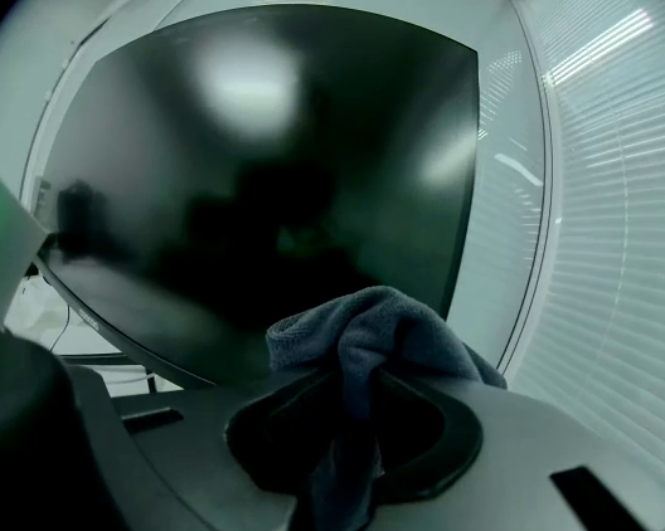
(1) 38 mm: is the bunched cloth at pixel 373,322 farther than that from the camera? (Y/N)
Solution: Y
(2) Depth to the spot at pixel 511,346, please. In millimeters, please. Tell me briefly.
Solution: Relative to the camera, the spot at pixel 511,346 sits at a depth of 281 mm.
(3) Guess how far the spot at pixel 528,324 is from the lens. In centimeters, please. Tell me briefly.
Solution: The range from the camera to the spot at pixel 528,324 is 26.3 cm.
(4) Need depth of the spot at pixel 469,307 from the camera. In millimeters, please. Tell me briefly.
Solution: In this image, the depth of the spot at pixel 469,307 is roughly 293 mm.
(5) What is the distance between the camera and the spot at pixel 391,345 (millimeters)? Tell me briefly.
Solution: Relative to the camera, the spot at pixel 391,345 sits at a depth of 87 mm.
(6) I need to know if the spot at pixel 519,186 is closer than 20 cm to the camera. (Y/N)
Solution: N
